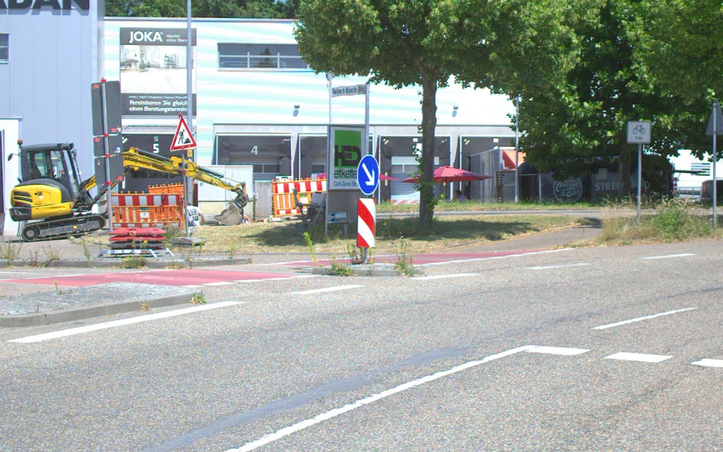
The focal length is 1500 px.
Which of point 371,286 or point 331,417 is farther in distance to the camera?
point 371,286

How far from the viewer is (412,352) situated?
1335cm

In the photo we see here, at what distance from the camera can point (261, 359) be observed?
12.6 m

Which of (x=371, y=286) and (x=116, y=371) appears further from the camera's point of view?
(x=371, y=286)

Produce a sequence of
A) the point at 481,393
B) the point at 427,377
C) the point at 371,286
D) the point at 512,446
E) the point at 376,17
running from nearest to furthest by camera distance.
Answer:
the point at 512,446 < the point at 481,393 < the point at 427,377 < the point at 371,286 < the point at 376,17

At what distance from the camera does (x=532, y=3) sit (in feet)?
98.4

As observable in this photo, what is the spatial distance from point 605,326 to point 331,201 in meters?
22.4

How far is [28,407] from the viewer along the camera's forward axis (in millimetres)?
9908

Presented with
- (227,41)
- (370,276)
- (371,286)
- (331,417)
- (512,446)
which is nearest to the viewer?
(512,446)

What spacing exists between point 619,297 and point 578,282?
2.11 m

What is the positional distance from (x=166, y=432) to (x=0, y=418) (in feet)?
3.84

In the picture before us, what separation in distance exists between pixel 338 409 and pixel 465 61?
72.7ft

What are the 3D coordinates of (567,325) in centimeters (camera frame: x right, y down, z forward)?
(217, 104, 1580)

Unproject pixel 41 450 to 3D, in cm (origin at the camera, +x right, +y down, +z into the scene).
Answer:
(-180, 125, 843)

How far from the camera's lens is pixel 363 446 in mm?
8739

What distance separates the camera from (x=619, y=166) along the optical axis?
48.2 m

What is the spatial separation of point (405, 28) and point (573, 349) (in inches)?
751

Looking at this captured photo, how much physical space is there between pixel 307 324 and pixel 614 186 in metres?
34.1

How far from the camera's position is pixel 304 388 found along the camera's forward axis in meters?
11.0

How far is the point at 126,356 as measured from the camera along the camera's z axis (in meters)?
12.6

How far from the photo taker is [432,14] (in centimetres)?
3058

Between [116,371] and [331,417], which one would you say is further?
[116,371]

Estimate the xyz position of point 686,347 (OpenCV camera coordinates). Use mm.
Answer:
(3040, 1133, 14042)
